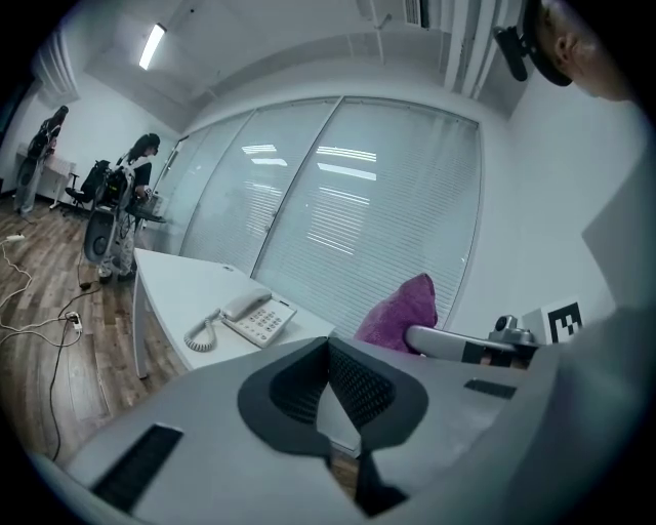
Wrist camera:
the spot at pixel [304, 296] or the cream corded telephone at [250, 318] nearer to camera The cream corded telephone at [250, 318].
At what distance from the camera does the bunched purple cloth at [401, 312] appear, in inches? Approx. 5.7 inches.
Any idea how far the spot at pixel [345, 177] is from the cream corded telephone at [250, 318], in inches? Approx. 33.3 inches.
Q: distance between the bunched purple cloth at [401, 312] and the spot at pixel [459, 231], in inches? Approx. 30.5 inches.
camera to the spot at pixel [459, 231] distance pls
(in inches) Approx. 24.4 inches.
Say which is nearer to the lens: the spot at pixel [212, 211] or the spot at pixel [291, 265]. The spot at pixel [291, 265].
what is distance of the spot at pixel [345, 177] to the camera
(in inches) Approx. 32.8 inches.
